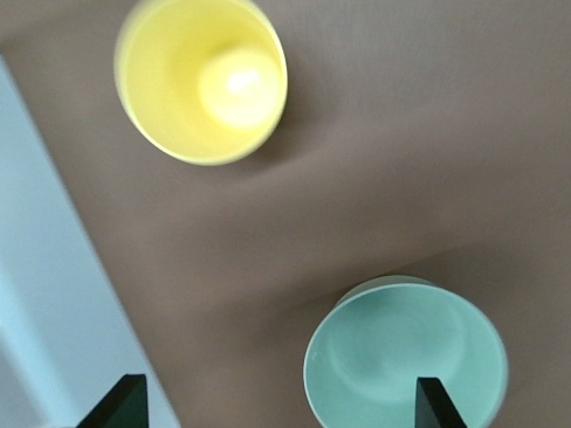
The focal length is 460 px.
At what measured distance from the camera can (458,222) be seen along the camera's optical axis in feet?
0.952

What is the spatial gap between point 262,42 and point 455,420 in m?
0.215

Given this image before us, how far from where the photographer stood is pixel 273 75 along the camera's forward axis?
0.280 m

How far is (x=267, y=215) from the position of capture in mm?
304

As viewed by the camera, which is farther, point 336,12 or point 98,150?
point 98,150

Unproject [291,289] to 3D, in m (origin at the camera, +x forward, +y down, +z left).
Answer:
(0.314, 0.052, -0.005)

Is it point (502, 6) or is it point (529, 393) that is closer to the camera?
point (502, 6)

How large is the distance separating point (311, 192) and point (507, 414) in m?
0.215

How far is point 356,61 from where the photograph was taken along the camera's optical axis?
275 millimetres

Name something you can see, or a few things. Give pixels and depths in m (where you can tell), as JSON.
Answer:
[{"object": "clear plastic bin", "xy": [5, 280]}, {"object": "yellow cup", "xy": [201, 73], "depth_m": 0.279}, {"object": "pale green bowl", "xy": [403, 366], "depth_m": 0.321}]

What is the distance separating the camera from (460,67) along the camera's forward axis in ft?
0.882

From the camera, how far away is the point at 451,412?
122mm

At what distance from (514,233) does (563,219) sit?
3.2 centimetres

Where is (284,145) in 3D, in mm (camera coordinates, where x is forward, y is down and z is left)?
(292, -44, 0)

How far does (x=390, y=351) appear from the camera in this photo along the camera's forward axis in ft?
1.045

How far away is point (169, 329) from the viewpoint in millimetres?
331

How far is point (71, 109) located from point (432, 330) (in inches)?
11.17

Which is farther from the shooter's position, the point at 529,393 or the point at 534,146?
the point at 529,393
